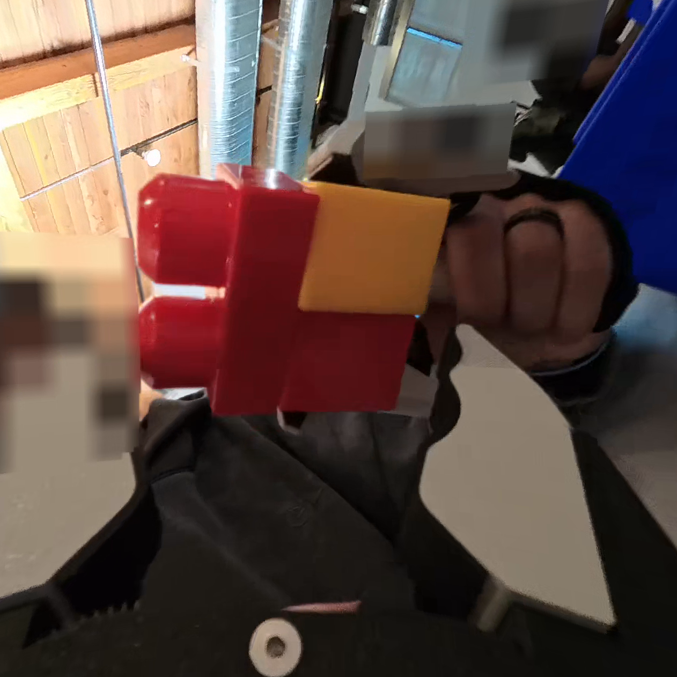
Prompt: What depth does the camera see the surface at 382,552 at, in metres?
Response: Somewhere near 0.443 metres.

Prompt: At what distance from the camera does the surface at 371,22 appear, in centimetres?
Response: It's roughly 420.9 centimetres from the lens.

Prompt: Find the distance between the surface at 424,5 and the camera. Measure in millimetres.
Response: The depth is 4647 millimetres.

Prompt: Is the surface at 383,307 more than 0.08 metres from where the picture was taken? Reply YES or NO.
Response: YES

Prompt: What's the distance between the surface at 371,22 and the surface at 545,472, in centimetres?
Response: Close to 508.1 centimetres.

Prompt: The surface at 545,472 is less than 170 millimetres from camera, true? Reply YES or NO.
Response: YES

